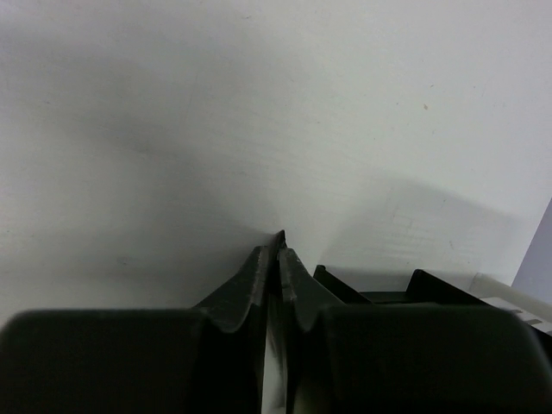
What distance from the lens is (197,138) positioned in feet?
0.386

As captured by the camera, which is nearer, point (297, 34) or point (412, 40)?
point (297, 34)

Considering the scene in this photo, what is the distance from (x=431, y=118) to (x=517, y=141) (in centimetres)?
12.6

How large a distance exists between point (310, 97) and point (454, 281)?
22.6 centimetres

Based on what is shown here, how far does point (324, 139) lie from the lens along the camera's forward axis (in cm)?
15.1

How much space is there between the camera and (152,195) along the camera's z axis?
0.115 meters

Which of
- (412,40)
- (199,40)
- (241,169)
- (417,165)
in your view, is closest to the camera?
(199,40)

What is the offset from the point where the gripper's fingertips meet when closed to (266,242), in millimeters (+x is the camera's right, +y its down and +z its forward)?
(-3, -4, 2)

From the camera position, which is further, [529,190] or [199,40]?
[529,190]

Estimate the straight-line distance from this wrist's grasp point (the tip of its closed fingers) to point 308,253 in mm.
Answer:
27

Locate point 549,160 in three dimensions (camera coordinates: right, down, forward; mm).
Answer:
(263, -43, 319)

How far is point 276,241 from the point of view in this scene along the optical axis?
15.4 cm

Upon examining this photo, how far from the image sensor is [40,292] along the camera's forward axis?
0.345ft

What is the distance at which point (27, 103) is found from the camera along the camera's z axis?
88 millimetres

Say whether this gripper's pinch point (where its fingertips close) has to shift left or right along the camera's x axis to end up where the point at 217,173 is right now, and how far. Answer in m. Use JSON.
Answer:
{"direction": "left", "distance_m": 0.021}

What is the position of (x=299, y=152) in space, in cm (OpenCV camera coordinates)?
(1.1, -2.3, 14.5)

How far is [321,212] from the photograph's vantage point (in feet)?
0.540

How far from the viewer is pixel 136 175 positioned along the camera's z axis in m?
0.110

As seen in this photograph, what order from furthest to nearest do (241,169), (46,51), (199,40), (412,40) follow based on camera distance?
(412,40) > (241,169) > (199,40) > (46,51)

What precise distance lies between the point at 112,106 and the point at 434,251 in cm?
22.8

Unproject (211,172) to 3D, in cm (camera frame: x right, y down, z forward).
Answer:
(-2.3, -1.2, 12.5)

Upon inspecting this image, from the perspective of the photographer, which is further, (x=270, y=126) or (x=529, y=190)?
(x=529, y=190)

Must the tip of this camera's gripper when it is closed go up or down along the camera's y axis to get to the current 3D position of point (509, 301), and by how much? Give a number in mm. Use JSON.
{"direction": "down", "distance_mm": 58}

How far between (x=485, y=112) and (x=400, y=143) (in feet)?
0.283

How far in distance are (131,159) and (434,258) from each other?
222 millimetres

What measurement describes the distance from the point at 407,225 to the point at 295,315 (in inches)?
6.28

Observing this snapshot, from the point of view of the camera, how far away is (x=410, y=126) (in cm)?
18.2
